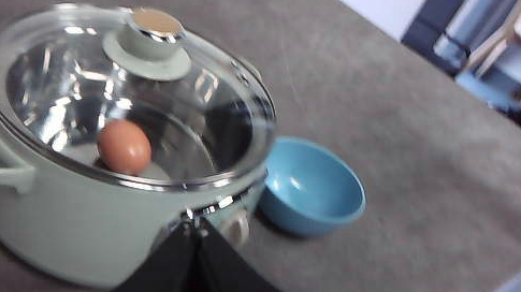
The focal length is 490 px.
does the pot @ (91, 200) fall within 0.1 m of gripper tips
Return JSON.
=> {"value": false}
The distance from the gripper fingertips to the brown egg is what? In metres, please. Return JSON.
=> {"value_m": 0.287}
